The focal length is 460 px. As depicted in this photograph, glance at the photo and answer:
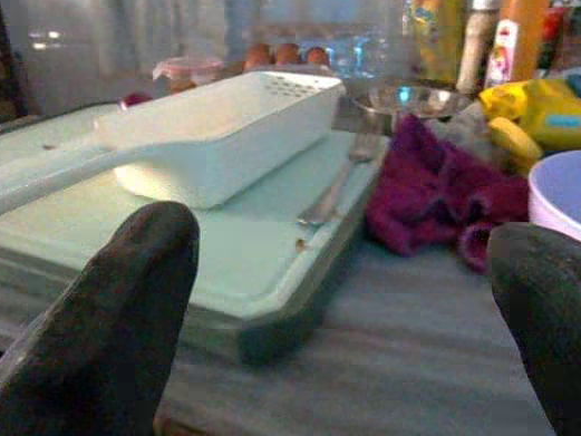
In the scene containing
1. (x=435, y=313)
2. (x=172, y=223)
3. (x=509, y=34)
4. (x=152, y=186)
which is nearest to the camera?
(x=172, y=223)

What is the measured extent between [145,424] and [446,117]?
405 mm

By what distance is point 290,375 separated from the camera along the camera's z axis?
19.8cm

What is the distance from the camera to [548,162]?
0.24 meters

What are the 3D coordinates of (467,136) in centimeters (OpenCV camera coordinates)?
(14.6, -6.7, 35.9)

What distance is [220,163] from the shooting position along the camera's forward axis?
28.3cm

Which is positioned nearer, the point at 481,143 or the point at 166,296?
the point at 166,296

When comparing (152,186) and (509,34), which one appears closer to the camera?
(152,186)

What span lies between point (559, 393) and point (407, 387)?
124 mm

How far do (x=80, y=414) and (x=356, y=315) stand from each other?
0.18 m

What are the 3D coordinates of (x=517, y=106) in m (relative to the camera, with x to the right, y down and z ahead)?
(0.200, -0.098, 0.380)

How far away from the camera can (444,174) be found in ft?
0.97

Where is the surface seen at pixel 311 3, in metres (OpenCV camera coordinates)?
(0.034, -0.343, 0.708)

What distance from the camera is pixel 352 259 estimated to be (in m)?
0.27

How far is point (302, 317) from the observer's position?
212 mm

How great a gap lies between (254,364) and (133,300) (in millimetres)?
143

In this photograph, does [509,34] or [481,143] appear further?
[509,34]

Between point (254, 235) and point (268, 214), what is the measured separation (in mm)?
25

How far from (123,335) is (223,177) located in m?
0.23

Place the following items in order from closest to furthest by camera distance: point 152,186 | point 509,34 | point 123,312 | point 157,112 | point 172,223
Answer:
point 123,312 → point 172,223 → point 152,186 → point 157,112 → point 509,34

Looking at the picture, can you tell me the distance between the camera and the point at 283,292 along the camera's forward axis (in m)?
0.21

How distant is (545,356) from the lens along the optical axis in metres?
0.07

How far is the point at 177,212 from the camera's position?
94 mm
